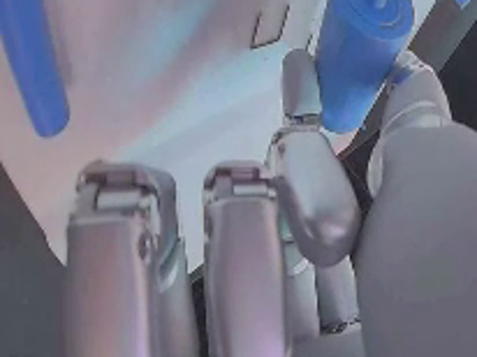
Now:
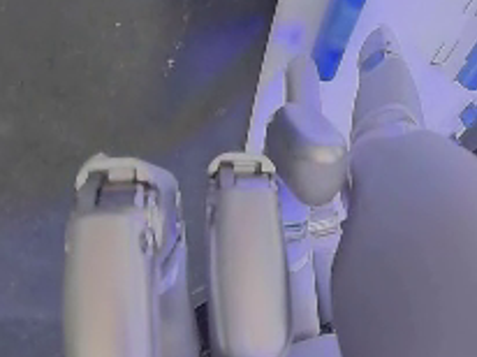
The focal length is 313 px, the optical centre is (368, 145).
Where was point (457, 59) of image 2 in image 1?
[303, 28]
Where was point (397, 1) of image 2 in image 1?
out of view
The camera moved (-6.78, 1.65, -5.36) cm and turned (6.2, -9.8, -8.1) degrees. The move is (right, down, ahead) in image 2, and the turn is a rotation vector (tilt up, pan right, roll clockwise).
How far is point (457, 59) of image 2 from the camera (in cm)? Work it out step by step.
In image 1: (303, 28)
Lens distortion: too large to triangulate
Depth ≈ 22.8 cm
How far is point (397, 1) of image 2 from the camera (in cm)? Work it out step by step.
In image 1: out of view, so can't triangulate
Depth ≈ 15.6 cm
